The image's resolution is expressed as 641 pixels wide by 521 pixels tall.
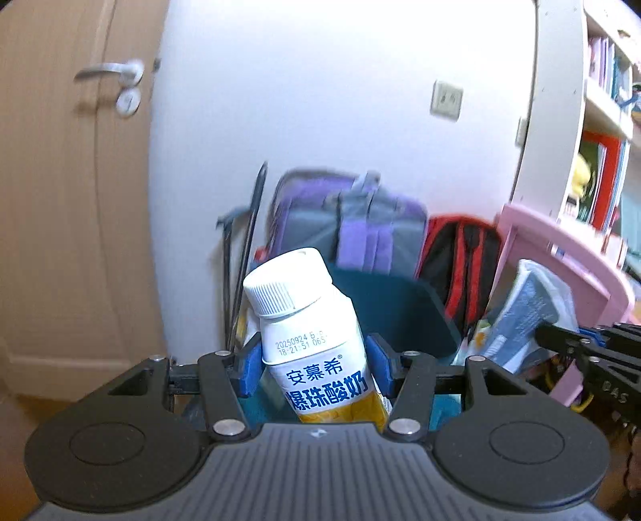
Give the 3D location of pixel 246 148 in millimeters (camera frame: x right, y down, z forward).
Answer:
(-160, -269, 641)

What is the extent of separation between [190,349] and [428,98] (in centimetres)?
100.3

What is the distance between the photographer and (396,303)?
0.515 m

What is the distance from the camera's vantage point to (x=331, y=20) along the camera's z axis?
513 mm

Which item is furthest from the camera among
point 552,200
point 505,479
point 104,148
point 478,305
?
point 478,305

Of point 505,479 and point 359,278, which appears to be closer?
point 505,479

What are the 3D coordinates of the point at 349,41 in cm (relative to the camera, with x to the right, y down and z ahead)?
(7.6, -50.8, 54.1)

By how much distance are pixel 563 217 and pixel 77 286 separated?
1242 mm

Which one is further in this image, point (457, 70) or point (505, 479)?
point (457, 70)

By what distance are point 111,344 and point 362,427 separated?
90.0 centimetres

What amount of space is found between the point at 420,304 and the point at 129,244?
635mm

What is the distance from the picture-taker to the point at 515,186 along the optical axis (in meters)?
0.711

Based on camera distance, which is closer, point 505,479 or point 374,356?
point 505,479

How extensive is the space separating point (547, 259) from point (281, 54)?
31.26 inches

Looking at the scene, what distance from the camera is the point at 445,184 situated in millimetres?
710

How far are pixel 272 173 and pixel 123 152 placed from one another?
350 millimetres

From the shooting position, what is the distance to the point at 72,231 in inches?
20.88

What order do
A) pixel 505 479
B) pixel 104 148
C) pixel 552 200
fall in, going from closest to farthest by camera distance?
pixel 505 479 < pixel 104 148 < pixel 552 200

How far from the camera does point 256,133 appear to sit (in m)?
0.627

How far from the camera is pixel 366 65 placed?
1.870 ft

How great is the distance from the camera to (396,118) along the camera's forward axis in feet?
2.074

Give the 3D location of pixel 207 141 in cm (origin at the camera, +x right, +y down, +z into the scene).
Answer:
(-25.2, -28.6, 62.1)

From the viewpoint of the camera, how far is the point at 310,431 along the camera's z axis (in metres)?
0.058
